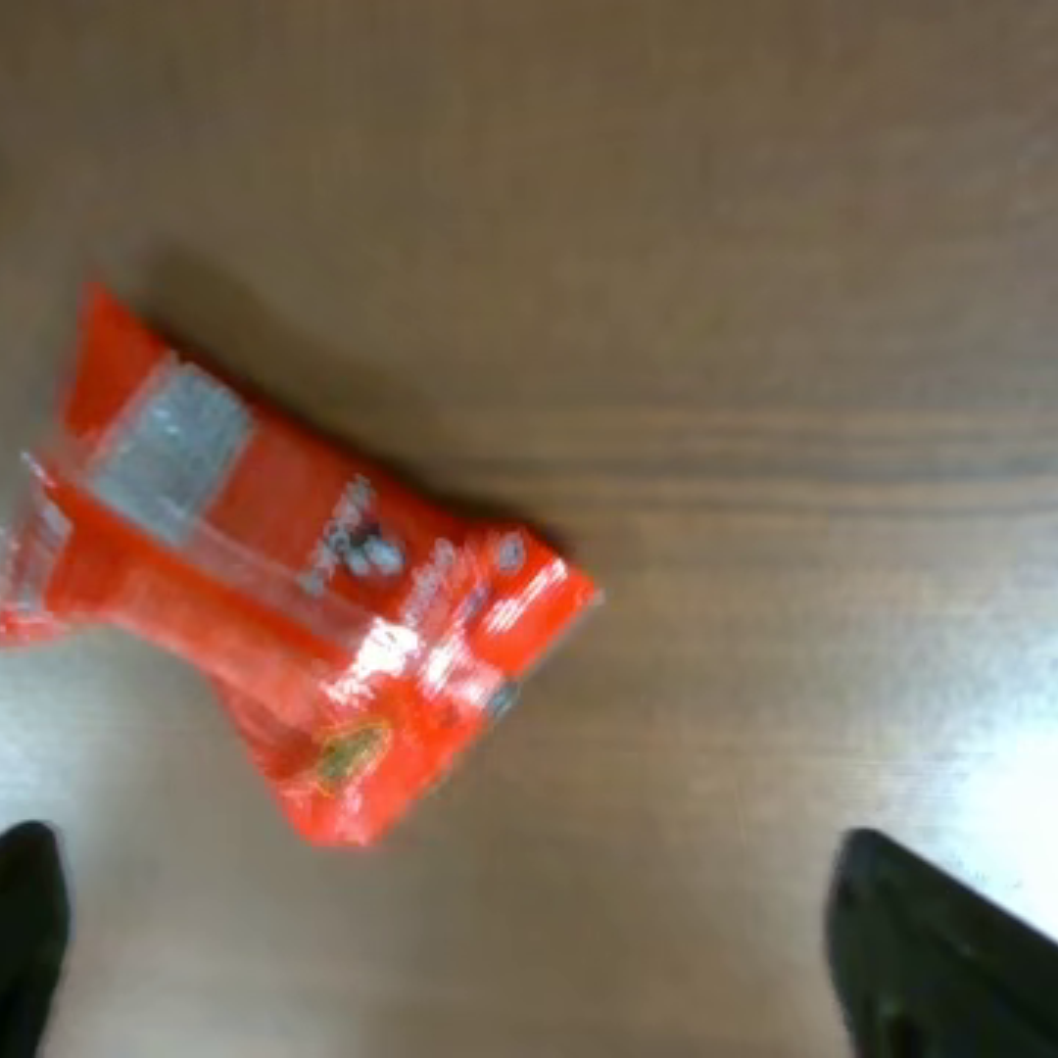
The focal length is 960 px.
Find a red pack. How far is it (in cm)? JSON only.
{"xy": [365, 612], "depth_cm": 26.9}
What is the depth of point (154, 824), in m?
0.34
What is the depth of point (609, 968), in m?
0.32
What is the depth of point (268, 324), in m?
0.28
